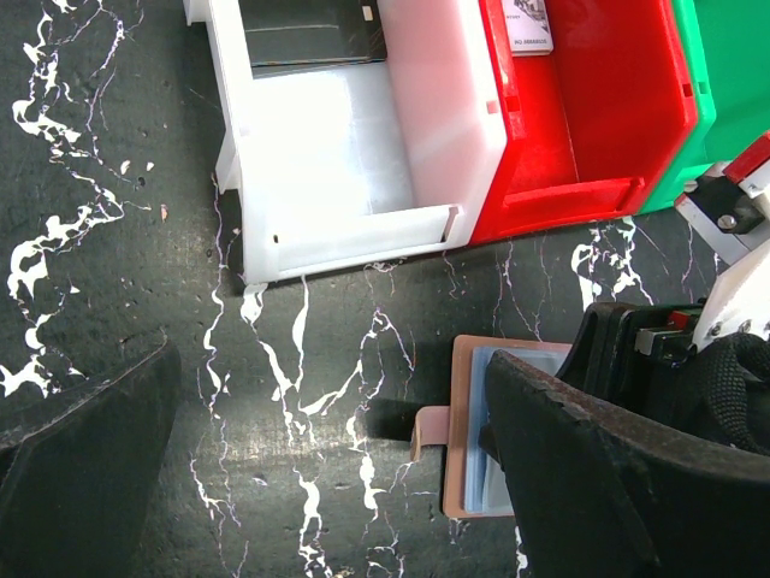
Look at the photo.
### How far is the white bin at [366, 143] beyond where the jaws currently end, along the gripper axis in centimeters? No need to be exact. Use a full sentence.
Along the gripper's pointing direction, the white bin at [366, 143] lies ahead of the fingertips by 17 centimetres.

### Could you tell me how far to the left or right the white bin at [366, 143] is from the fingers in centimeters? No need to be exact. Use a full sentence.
The arm's lateral step to align the jaws with the white bin at [366, 143] is 2 centimetres right.

